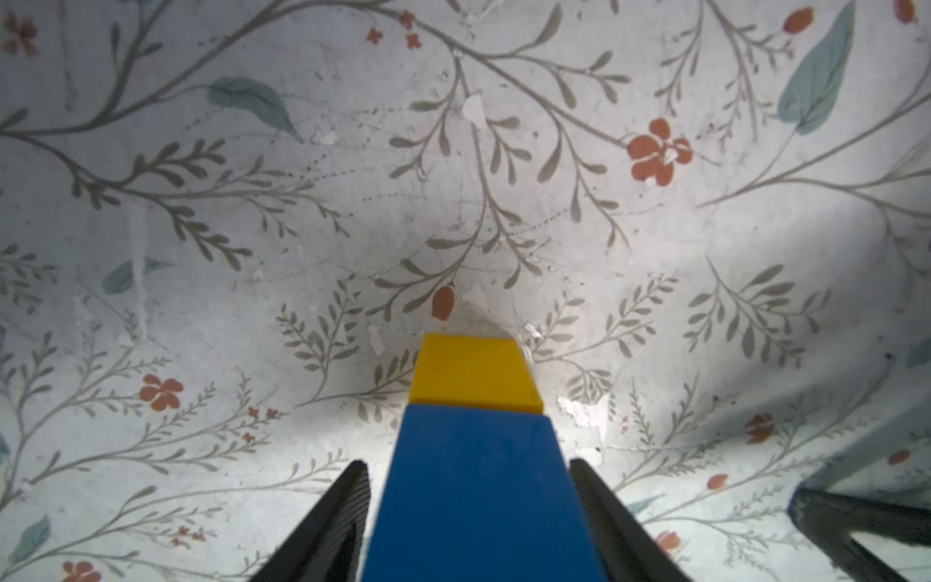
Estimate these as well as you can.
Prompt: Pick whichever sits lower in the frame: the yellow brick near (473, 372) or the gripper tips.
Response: The gripper tips are lower in the frame.

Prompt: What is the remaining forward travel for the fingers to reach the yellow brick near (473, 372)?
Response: Roughly 0.6 cm ahead of the tips.

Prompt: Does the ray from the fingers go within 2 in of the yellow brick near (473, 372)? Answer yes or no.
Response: yes

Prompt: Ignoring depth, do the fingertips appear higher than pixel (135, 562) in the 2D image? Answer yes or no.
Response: Yes.

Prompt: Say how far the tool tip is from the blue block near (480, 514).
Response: The fingertips are 4.9 cm from the blue block near (480, 514).

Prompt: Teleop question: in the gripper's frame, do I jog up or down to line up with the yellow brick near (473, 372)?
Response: In the gripper's frame, pointing straight at the yellow brick near (473, 372) requires the gripper to move up.

